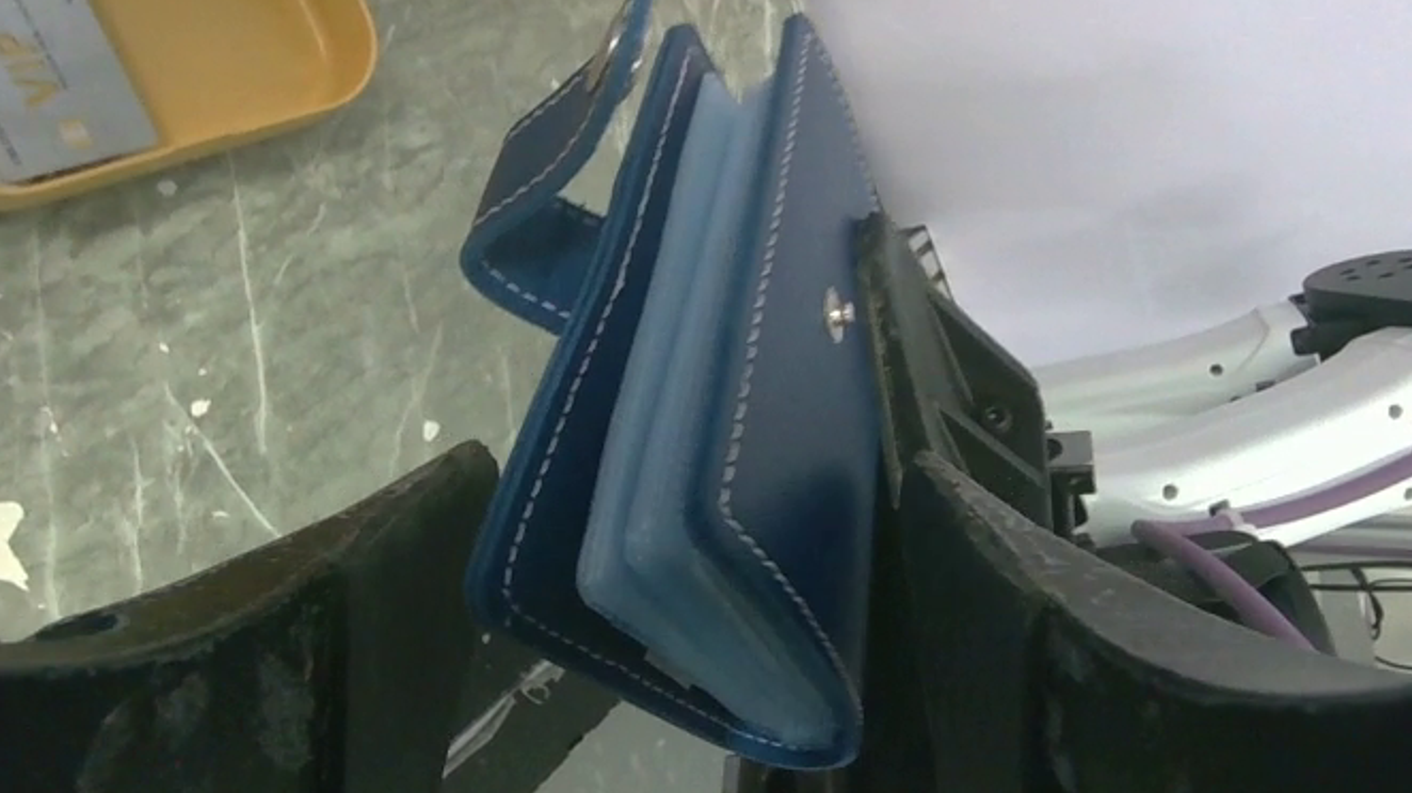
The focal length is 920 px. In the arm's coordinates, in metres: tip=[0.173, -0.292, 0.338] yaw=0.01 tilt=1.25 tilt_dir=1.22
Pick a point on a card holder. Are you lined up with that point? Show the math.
Card holder: pixel (672, 553)
Where the gripper would land, going straight down: (697, 454)
Error right in the image ≈ -0.032 m
Error up in the image ≈ -0.015 m
Image right, in the arm's axes = (cos(yaw), sin(yaw)) = (cos(0.01), sin(0.01)) = (1.000, 0.010)
Image up, in the arm's axes = (-sin(yaw), cos(yaw)) = (-0.010, 1.000)
Move = error right × image right + error up × image up = -0.032 × (1.000, 0.010) + (-0.015) × (-0.010, 1.000) = (-0.032, -0.015) m
Target = tip + move = (0.173, -0.292) + (-0.032, -0.015) = (0.141, -0.307) m
Length of the move = √((-0.032)² + (-0.015)²) = 0.035 m
Lined up (within 0.02 m)? 0.035 ≥ 0.02, so no
